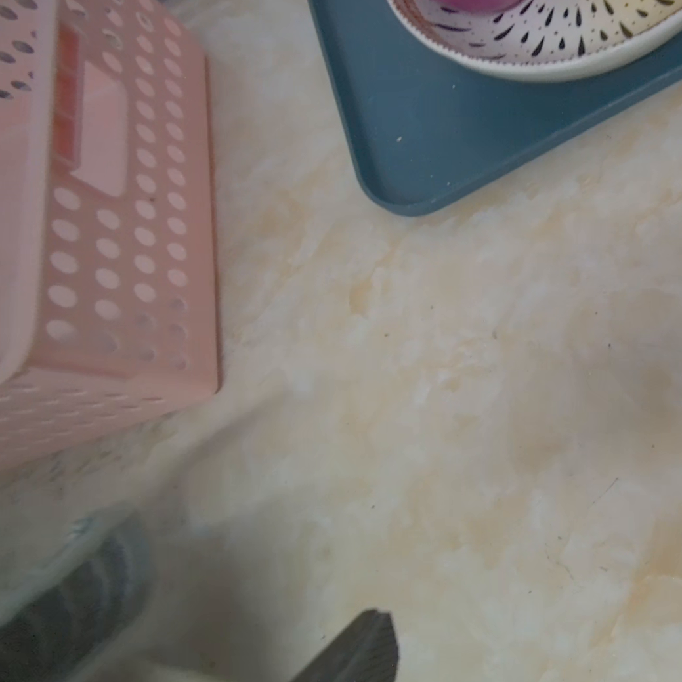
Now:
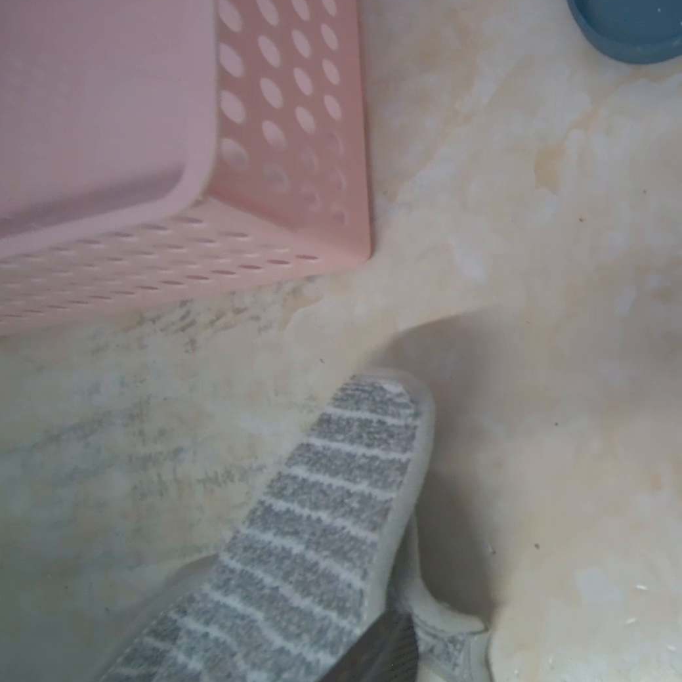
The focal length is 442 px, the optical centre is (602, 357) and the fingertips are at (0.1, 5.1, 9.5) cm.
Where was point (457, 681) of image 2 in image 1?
out of view
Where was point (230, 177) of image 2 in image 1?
[54, 349]
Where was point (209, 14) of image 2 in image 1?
[38, 235]
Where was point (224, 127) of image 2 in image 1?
[49, 312]
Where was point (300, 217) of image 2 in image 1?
[135, 369]
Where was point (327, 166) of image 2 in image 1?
[169, 324]
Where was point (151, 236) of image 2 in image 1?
out of view
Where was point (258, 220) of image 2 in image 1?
[89, 378]
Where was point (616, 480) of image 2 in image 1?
[423, 547]
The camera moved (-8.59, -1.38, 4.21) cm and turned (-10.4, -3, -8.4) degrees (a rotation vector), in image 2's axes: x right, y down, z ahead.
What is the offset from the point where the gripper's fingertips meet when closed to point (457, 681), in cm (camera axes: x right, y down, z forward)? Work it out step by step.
In image 1: out of view, so can't triangulate
Depth ≈ 17.9 cm
Right of the camera ≈ -5.9 cm
Down from the camera ≈ 12.2 cm
Offset = (right, down, depth) - fingertips = (-5.9, 12.2, 17.9) - (0.1, 5.1, 9.5) = (-6.0, 7.1, 8.4) cm
If I closed now, would that point be between the fingertips? no
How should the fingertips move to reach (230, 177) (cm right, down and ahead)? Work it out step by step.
In image 1: (54, 349)
Lens distortion: small
Corrected for the turn = (54, 349) rotated by (10.4, 3, 8.4) degrees = (104, 194)
Parallax in x = 104 - 230 = -126 px
Pixels from centre = 104 - 602 = -498 px
Depth = (focal length · move right - pixels from centre · move ahead) / parallax = (442 · (-8.59) - (-498) · 4.21) / (-126) = (-3796.78 - (-2096.58)) / (-126) = -1700.2 / (-126) = 13.5 cm
Right of the camera ≈ -11.4 cm
Down from the camera ≈ -5.1 cm
Offset = (right, down, depth) - fingertips = (-11.4, -5.1, 13.5) - (0.1, 5.1, 9.5) = (-11.5, -10.2, 4.0) cm
If I closed now, would that point be between the fingertips? no
